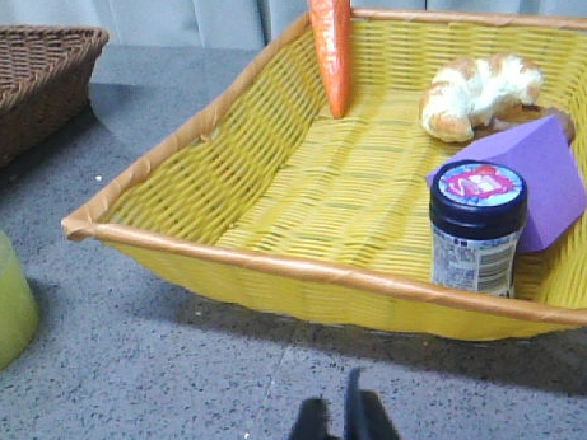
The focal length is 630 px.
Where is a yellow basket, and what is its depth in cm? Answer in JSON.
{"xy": [345, 267], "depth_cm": 29.8}
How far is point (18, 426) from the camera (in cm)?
31.7
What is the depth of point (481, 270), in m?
0.32
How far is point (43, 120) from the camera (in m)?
0.57
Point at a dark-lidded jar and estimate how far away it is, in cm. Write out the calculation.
Position in the image: (476, 232)
Opposite edges: (430, 218), (520, 233)
Size in pixels = sqrt((520 - 430)^2 + (233 - 218)^2) = 91 px
True size ≈ 4.5 cm
Depth = focal length * true size / size in pixels = 630 * 4.5 / 91 = 31.2 cm
